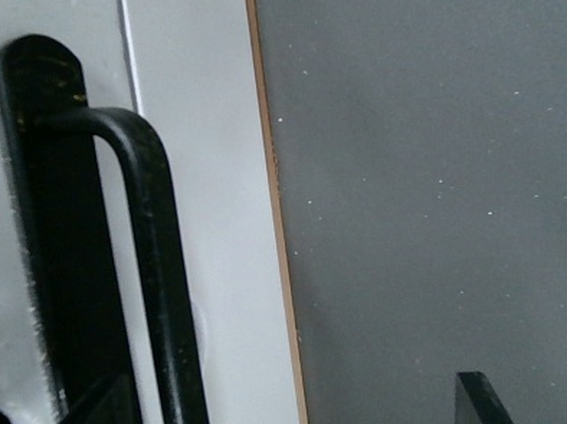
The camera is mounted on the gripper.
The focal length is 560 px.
Between the point at (19, 223) and the point at (377, 30), the one that lies farther from the camera is the point at (377, 30).
The vector from the black bar handle near (160, 282) to the point at (102, 118) has a length of 0.05 metres.
Relative to the camera, the point at (79, 30) sits at a depth of 0.17 metres.
